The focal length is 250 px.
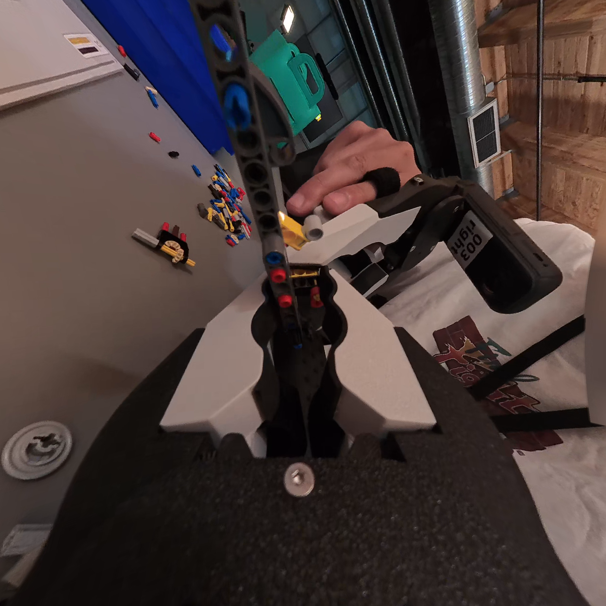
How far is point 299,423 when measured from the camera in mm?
218

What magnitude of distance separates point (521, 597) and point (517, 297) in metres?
0.178

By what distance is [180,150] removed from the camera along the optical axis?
1.057 feet

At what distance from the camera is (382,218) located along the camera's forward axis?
0.148m

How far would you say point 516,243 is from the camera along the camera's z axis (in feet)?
0.565

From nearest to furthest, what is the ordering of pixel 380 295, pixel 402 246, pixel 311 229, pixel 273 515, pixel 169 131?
pixel 273 515 < pixel 311 229 < pixel 402 246 < pixel 169 131 < pixel 380 295

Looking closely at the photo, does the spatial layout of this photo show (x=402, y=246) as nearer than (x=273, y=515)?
No

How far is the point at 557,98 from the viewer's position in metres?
2.844

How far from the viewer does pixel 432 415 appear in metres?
0.065

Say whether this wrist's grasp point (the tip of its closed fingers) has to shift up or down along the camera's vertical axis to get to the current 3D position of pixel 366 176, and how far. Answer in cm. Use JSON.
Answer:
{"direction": "up", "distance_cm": 6.7}

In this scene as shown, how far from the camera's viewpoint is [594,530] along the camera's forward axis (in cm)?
17.0

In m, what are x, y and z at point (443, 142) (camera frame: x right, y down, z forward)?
(2.372, -2.713, 4.289)

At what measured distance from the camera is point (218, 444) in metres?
0.064

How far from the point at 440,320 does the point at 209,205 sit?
318 mm

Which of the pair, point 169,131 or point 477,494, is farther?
point 169,131

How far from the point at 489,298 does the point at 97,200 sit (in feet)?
0.944

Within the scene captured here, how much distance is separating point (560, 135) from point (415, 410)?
465.6cm

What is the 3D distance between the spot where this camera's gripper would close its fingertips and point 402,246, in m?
0.097

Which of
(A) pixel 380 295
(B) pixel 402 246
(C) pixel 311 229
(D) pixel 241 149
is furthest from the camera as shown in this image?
(A) pixel 380 295

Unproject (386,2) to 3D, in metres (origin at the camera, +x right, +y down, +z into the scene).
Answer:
(1.194, -4.283, 3.622)

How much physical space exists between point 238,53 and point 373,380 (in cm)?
8.1

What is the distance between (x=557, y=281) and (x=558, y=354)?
0.121m

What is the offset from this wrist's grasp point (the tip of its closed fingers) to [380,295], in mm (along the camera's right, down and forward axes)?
(128, 2, 270)

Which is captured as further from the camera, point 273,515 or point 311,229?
point 311,229

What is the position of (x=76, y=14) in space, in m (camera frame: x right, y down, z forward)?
(-0.239, -0.304, 0.268)

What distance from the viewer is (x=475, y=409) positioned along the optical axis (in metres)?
0.067

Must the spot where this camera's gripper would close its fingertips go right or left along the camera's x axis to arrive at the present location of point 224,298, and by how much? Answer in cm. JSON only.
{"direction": "left", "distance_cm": 7.6}
